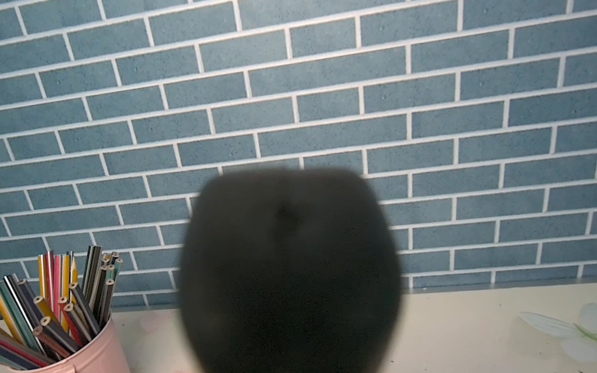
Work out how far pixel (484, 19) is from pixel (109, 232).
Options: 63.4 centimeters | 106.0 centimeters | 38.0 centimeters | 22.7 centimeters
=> 63.4 centimeters
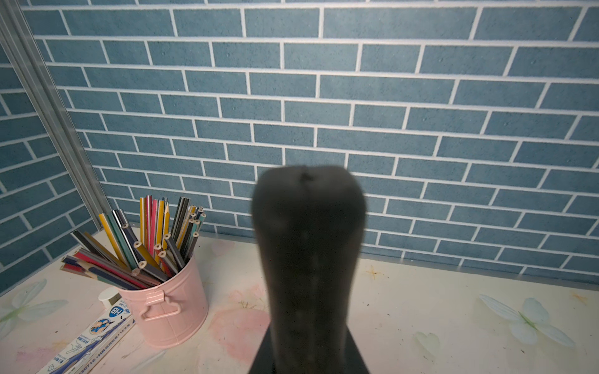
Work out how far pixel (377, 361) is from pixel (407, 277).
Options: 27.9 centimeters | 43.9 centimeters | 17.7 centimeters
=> 17.7 centimeters
